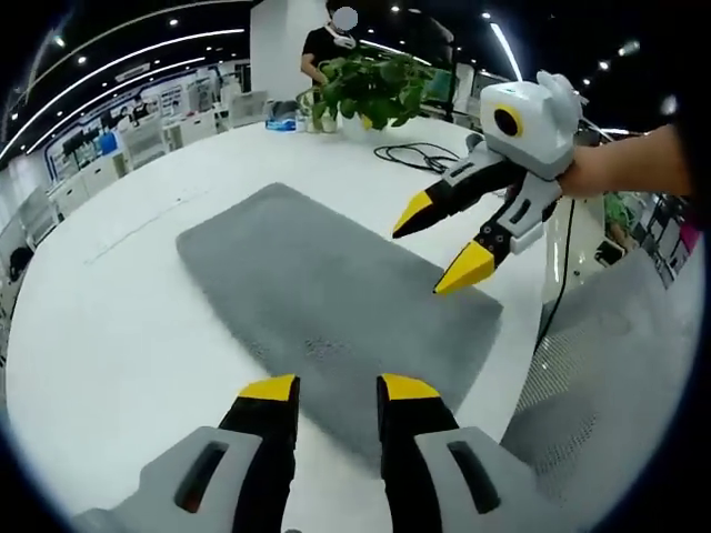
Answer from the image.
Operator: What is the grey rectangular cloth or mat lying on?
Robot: It is lying on the white tabletop.
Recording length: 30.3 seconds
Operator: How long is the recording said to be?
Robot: The recording is 30.3 seconds long.
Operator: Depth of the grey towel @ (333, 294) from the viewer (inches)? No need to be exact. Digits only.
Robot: 9
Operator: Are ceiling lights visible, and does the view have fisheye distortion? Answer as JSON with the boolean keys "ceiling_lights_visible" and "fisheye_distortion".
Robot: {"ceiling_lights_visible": true, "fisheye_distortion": true}
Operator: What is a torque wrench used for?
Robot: A torque wrench is used to tighten a bolt or nut to a set amount of torque.
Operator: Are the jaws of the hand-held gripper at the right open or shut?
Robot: Open
